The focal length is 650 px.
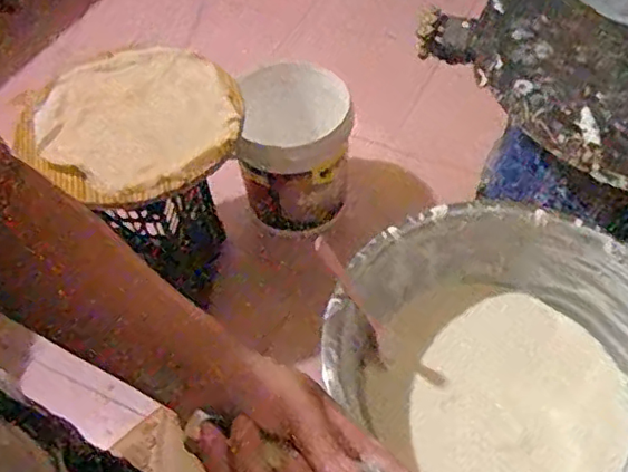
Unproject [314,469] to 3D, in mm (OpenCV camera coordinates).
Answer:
(0, 120, 337)

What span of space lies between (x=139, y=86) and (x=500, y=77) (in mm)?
795

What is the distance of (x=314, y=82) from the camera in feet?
5.772

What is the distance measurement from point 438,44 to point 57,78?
82.9cm

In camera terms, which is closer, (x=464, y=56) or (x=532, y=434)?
(x=532, y=434)

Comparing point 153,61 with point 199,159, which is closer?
point 199,159

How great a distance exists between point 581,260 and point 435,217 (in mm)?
195

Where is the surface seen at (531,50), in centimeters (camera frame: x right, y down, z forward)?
(30.8, -26.2, 92.8)

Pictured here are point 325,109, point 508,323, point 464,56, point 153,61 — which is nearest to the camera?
point 508,323

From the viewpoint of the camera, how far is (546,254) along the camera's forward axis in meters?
0.879

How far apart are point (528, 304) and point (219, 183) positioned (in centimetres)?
99.7

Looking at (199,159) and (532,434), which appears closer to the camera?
(532,434)

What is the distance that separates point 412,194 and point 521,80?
998 millimetres

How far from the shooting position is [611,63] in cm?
90.0

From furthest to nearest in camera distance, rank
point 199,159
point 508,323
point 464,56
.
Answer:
point 199,159
point 464,56
point 508,323

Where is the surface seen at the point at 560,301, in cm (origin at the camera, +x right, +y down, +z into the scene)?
(33.3, 8.9, 88.5)

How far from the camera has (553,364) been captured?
85.4 centimetres

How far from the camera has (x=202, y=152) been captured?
4.212ft

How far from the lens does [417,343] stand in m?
0.876

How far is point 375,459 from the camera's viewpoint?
354 millimetres

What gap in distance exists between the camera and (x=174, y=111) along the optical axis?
4.471 feet

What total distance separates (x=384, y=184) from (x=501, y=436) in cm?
116.1

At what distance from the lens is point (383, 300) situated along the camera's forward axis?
84.7 cm
